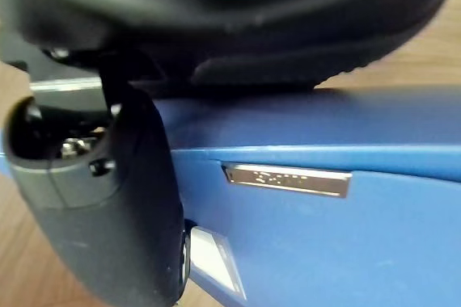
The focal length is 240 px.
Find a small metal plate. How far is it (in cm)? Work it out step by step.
Pixel: (285, 180)
Edge pixels: (223, 171), (348, 185)
Size in the image = √((348 - 223)² + (185 - 171)²) = 126 px
True size ≈ 3.2 cm
Distance from the camera = focal length × true size / size in the image = 240 × 3.2 / 126 = 6.1 cm
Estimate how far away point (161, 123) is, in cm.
6.5
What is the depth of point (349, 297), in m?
0.085
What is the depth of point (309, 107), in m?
0.068
